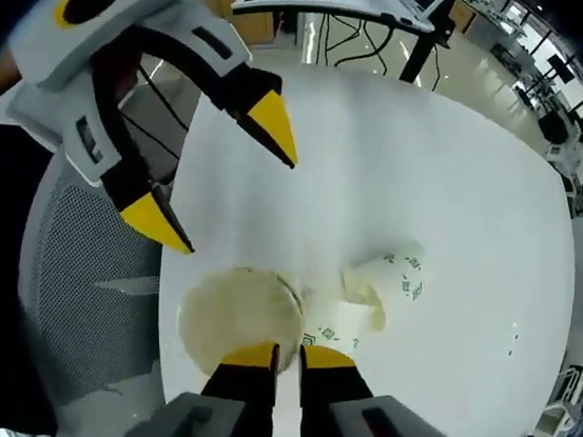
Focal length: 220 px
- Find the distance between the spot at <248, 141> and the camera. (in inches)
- The camera is 11.1 in from the spot at <248, 141>.
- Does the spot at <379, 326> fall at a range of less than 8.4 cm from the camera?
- no
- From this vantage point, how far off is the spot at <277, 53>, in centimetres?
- Maybe 131.6 cm.
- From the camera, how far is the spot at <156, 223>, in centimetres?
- It's about 10.5 cm away.
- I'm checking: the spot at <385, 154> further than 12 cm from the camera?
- yes
